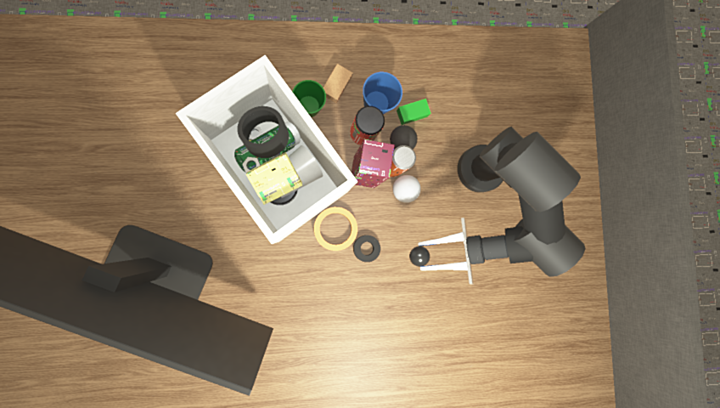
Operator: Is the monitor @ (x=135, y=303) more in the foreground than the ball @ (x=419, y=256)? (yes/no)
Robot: yes
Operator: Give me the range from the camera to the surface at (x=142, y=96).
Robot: The surface at (x=142, y=96) is at a depth of 101.1 cm.
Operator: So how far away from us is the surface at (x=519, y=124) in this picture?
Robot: In camera coordinates, the surface at (x=519, y=124) has a depth of 112.1 cm.
